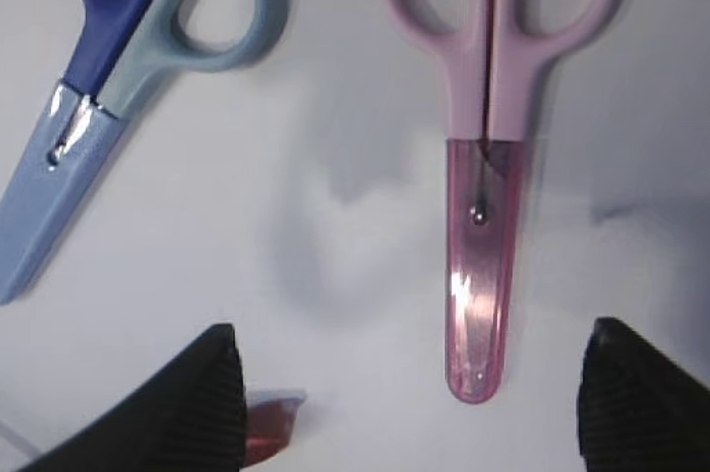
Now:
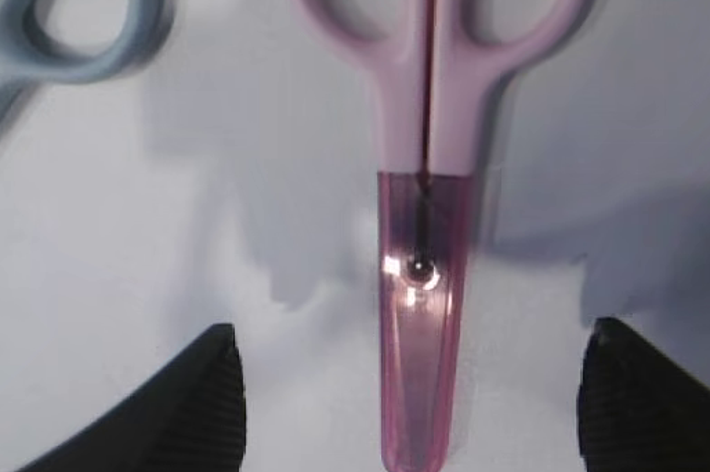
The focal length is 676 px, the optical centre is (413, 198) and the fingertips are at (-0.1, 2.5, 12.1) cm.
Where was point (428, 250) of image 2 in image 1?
[487, 204]
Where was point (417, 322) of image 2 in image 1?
[477, 264]
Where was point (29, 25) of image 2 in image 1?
[174, 27]
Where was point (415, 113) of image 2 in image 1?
[477, 91]
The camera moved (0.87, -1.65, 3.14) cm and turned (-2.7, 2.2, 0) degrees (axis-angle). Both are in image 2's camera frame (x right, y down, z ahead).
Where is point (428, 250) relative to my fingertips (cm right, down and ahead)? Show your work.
Match in image 1: (487, 204)
Lens distortion: small
Without the rotation = (487, 204) rotated by (2.7, -2.2, 0) degrees = (461, 172)
Parallax in y = 172 - 250 = -78 px
Pixels from centre = 172 - 198 = -26 px
Depth = (focal length * move down - pixels from centre * move ahead) / parallax = (676 * (-1.65) - (-26) * 3.14) / (-78) = (-1115.4 - (-81.64)) / (-78) = -1033.76 / (-78) = 13.3 cm
Right of the camera = (x - centre x) * depth / focal length = (428 - 413) * 13.3 / 676 = 0.3 cm
Down from the camera = (y - centre y) * depth / focal length = (250 - 198) * 13.3 / 676 = 1.0 cm
From the fingertips = (right, down, depth) - fingertips = (0.3, 1.0, 13.3) - (-0.1, 2.5, 12.1) = (0.4, -1.5, 1.2) cm
Would closing now pinch that exact spot? no
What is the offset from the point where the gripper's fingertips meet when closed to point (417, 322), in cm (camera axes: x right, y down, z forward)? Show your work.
Match in image 1: (477, 264)
Lens distortion: small
Without the rotation = (477, 264) rotated by (2.7, -2.2, 0) degrees = (451, 232)
Parallax in y = 232 - 322 = -90 px
Pixels from centre = 232 - 198 = 34 px
Depth = (focal length * move down - pixels from centre * move ahead) / parallax = (676 * (-1.65) - 34 * 3.14) / (-90) = (-1115.4 - 106.76) / (-90) = -1222.16 / (-90) = 13.6 cm
Right of the camera = (x - centre x) * depth / focal length = (417 - 413) * 13.6 / 676 = 0.1 cm
Down from the camera = (y - centre y) * depth / focal length = (322 - 198) * 13.6 / 676 = 2.5 cm
From the fingertips = (right, down, depth) - fingertips = (0.1, 2.5, 13.6) - (-0.1, 2.5, 12.1) = (0.2, 0.0, 1.5) cm
Would closing now pinch that exact spot? maybe
